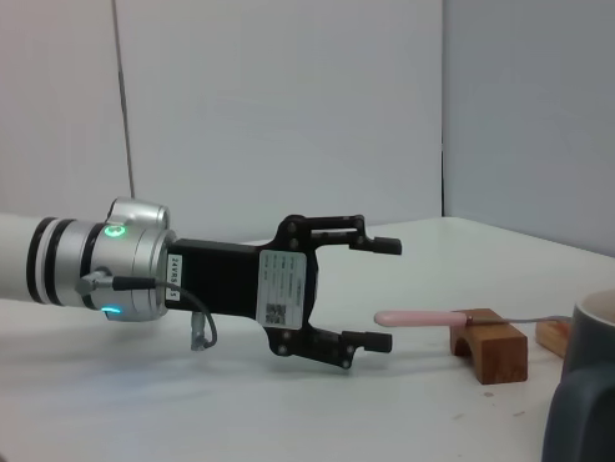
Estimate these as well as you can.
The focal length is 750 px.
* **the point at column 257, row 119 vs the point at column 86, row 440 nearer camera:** the point at column 86, row 440
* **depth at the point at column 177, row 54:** 0.849m
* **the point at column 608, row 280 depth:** 0.687m
